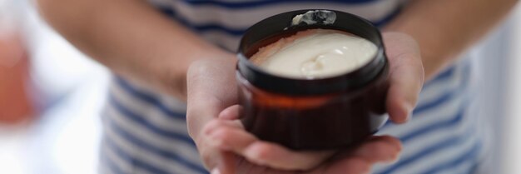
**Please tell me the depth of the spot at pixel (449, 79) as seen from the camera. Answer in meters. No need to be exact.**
0.88 meters

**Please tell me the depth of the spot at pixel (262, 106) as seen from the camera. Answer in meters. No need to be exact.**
0.63 meters

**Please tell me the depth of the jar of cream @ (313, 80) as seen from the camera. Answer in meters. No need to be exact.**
0.61 meters

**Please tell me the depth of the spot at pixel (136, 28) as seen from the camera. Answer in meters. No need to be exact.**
0.82 meters

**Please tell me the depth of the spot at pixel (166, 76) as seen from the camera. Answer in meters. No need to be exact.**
0.79 meters

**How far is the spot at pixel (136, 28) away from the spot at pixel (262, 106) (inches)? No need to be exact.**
9 inches

